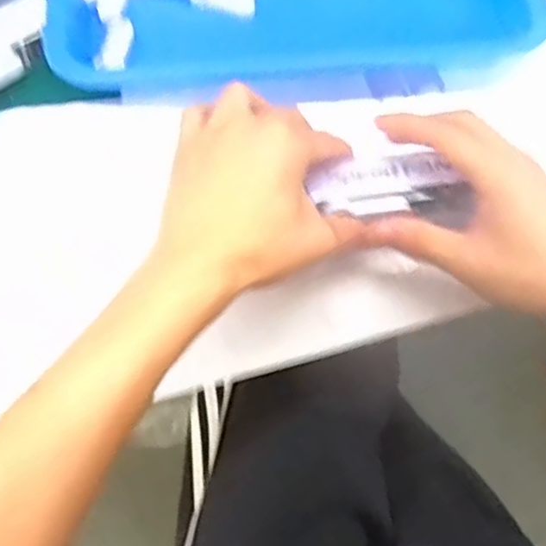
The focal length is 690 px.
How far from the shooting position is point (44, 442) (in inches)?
10.21

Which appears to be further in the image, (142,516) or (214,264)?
(142,516)

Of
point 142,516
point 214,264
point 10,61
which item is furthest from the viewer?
point 142,516

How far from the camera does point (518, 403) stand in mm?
1096

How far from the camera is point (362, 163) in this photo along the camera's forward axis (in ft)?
1.315

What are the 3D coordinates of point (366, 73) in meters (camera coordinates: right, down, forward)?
(0.064, -0.135, 0.479)

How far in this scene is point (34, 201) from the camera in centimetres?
44.3

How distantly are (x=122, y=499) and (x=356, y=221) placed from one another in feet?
2.479

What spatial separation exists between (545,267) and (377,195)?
97 mm

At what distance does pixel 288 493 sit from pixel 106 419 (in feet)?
0.677

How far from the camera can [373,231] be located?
1.248 ft

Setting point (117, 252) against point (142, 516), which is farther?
point (142, 516)

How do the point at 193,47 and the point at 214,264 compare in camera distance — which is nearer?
the point at 214,264

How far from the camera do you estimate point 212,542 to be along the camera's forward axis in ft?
1.471

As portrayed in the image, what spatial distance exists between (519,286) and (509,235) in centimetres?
2.7

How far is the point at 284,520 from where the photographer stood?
0.435 metres

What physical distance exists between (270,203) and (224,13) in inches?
9.05

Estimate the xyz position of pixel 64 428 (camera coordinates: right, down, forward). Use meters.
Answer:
(-0.081, 0.061, 0.264)

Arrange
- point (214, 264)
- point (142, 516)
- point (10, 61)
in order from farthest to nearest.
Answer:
point (142, 516) → point (10, 61) → point (214, 264)

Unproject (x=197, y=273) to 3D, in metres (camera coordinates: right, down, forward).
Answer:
(-0.034, 0.001, 0.309)

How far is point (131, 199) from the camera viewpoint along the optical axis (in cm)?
46.2

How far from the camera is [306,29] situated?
50.0 cm

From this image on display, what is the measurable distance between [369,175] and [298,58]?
13.9cm
